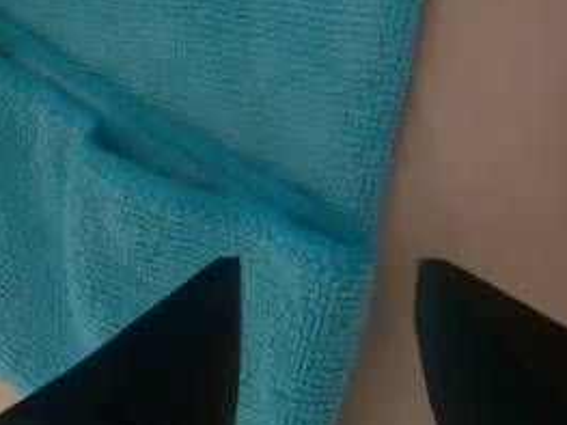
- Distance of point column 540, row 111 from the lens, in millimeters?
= 141
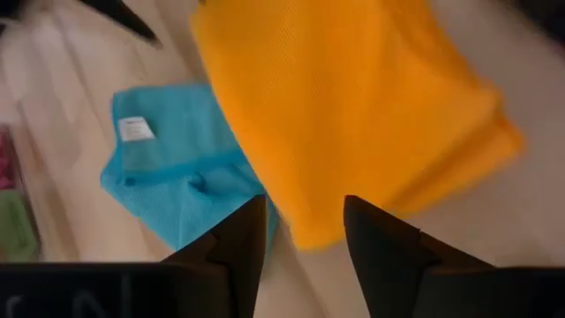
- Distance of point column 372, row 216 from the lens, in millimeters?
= 85
